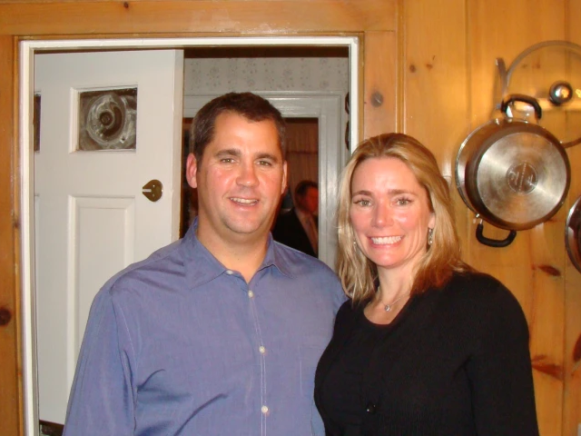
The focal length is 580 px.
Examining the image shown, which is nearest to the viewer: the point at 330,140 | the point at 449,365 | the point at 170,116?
the point at 449,365

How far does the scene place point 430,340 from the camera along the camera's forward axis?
45.8 inches

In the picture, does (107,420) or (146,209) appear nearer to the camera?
(107,420)

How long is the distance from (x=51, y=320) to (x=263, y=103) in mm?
1320

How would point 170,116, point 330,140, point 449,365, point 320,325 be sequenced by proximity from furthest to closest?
point 330,140, point 170,116, point 320,325, point 449,365

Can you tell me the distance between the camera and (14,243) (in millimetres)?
1535

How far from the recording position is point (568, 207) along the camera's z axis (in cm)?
156

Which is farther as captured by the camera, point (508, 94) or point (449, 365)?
point (508, 94)

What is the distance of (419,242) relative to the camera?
1.30 metres

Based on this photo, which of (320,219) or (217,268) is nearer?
(217,268)

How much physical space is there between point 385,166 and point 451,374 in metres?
0.45

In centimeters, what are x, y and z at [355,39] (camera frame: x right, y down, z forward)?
(17, -47, 155)

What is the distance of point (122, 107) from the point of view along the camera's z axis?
2109mm

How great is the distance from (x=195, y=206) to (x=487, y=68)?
2372 millimetres

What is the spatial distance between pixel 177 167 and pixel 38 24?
0.72 meters

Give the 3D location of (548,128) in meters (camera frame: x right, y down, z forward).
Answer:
(0.67, -0.23, 1.55)

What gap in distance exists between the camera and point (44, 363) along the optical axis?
2.15 meters

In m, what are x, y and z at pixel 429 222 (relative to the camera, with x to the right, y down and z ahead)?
(0.31, 0.01, 1.31)

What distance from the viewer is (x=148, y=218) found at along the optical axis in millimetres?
2070

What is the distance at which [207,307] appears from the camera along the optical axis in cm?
127

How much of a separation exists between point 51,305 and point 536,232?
5.48 ft

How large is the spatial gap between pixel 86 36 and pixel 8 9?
223 mm

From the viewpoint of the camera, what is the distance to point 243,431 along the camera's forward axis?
1208 mm
